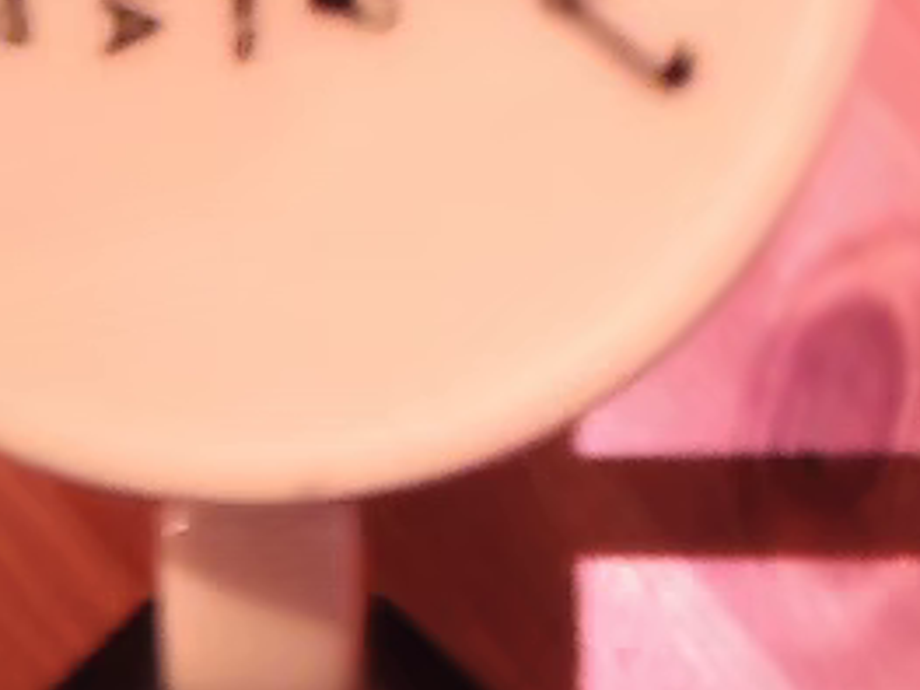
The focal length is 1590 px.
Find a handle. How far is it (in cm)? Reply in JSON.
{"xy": [260, 583], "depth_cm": 11.0}
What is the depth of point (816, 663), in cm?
17.0
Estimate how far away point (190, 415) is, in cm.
8.5
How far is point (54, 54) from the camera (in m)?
0.087
